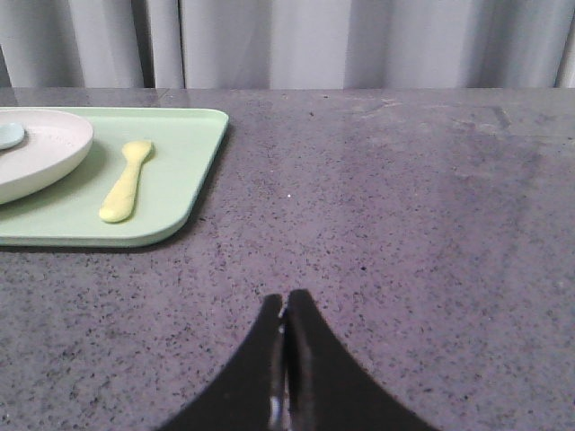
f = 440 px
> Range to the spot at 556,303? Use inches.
9.7
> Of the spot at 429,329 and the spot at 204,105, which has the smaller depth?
spot at 429,329
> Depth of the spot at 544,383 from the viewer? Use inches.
8.0
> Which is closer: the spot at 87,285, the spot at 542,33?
spot at 87,285
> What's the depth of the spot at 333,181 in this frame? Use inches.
14.9
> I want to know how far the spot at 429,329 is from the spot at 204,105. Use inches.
17.0
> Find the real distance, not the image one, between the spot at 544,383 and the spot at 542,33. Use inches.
21.8
